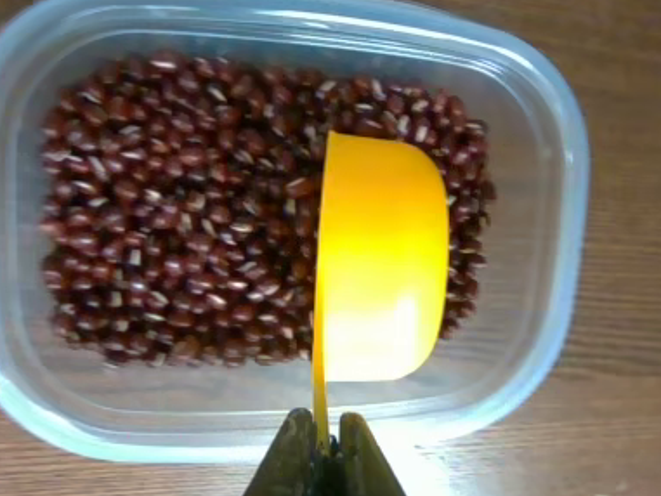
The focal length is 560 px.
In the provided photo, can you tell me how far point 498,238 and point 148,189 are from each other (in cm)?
14.7

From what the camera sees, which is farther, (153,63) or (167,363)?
(167,363)

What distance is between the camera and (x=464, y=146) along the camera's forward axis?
183mm

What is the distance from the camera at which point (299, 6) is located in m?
0.131

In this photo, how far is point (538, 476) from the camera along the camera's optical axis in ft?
0.894

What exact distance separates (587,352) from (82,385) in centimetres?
22.1

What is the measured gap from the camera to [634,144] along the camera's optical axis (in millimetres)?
255

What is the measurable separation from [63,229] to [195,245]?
36 millimetres

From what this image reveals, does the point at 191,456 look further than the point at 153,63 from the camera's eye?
Yes

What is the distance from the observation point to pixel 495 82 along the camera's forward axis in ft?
0.516

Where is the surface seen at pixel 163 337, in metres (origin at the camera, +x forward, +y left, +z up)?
(0.170, 0.050, -0.027)

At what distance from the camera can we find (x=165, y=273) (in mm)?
167

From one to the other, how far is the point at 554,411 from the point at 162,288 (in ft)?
0.647

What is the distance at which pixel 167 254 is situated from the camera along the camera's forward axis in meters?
0.166

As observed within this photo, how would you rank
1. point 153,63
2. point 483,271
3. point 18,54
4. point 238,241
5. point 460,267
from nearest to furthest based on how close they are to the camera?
point 18,54
point 153,63
point 238,241
point 460,267
point 483,271

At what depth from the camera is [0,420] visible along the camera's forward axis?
0.204 m

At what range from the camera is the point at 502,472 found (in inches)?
10.48

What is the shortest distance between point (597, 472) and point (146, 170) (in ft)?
0.852

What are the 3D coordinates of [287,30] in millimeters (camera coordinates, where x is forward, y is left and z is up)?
(138, 11, 54)

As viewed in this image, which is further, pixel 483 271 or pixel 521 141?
pixel 483 271

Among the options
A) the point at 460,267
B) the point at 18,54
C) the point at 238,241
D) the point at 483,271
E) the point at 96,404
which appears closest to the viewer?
the point at 18,54

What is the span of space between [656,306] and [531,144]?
0.505 ft

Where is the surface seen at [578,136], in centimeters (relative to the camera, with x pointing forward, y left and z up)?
(15.7, -7.0, 3.2)
